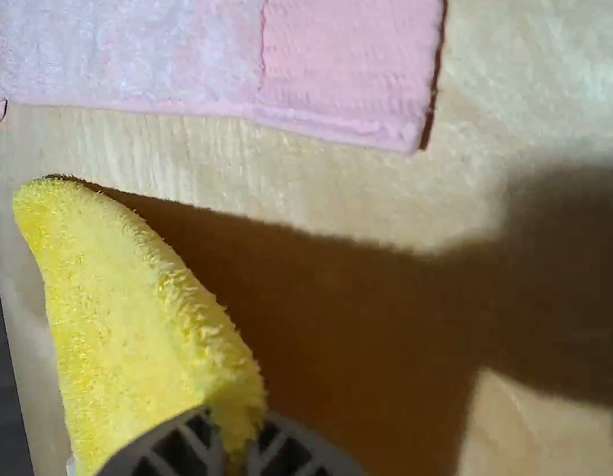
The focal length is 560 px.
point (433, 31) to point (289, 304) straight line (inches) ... 4
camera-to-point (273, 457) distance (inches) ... 4
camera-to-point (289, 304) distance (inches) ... 7
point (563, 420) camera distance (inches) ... 5
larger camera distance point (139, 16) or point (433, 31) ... point (139, 16)
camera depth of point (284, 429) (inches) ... 4
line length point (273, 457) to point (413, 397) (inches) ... 2
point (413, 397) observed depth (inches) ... 6
